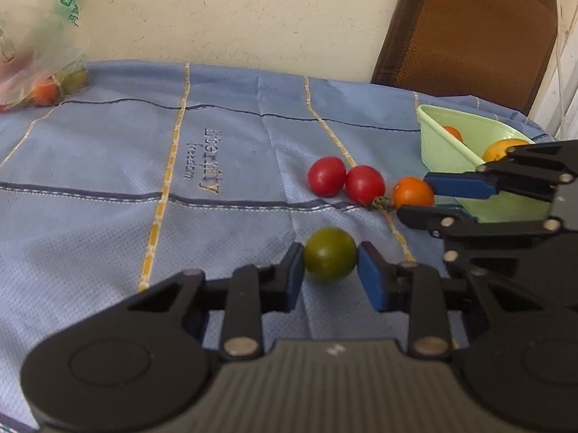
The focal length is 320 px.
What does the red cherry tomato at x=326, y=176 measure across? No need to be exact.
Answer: approx. 3 centimetres
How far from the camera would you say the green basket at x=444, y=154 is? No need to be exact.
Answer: approx. 28 centimetres
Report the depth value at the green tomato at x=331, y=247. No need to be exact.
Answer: approx. 14 centimetres
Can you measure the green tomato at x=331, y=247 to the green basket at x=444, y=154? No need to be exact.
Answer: approx. 18 centimetres
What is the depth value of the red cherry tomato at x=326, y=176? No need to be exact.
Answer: approx. 22 centimetres
